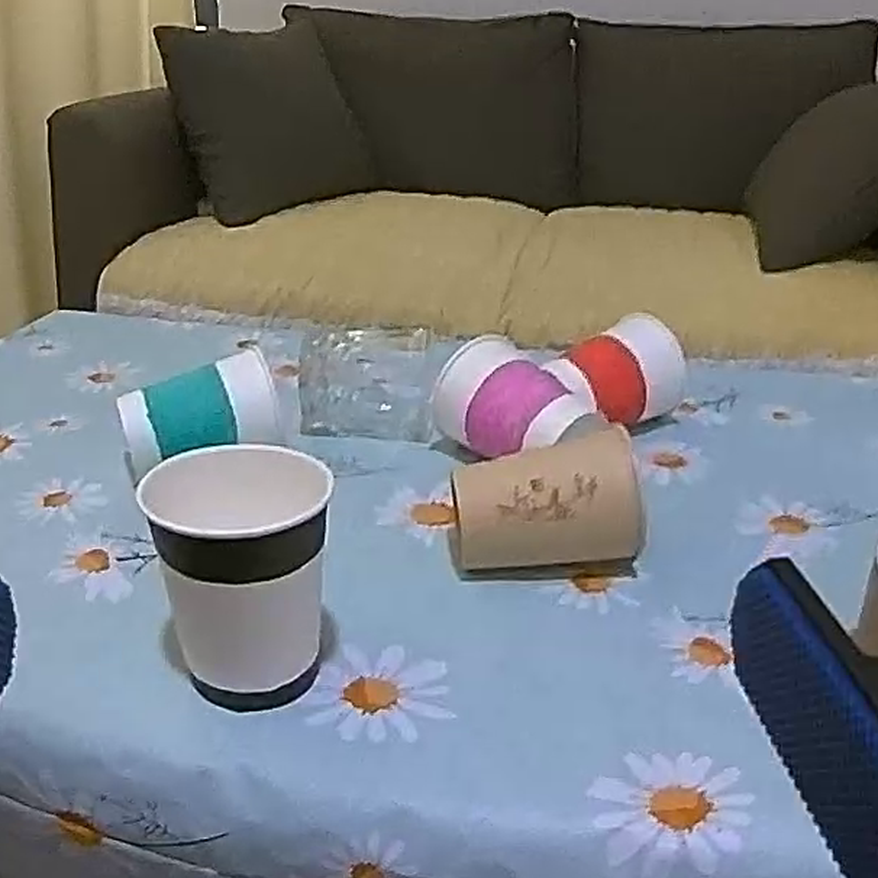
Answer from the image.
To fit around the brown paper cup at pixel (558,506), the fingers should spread 5.7 cm.
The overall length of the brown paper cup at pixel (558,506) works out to 8.7 cm.
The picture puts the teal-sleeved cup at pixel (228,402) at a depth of 51.5 cm.
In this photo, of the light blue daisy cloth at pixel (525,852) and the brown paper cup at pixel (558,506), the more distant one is the brown paper cup.
